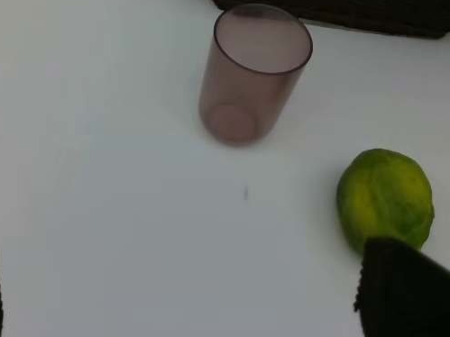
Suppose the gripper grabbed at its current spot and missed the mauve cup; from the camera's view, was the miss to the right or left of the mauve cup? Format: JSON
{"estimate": "left"}
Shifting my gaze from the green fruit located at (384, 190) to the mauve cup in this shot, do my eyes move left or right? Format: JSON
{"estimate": "left"}
